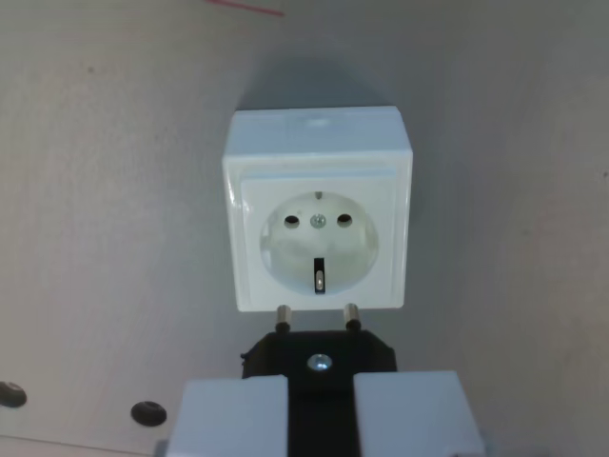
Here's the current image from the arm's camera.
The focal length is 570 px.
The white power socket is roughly 5.9cm across.
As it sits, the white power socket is 5.1cm tall.
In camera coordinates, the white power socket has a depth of 20.1cm.
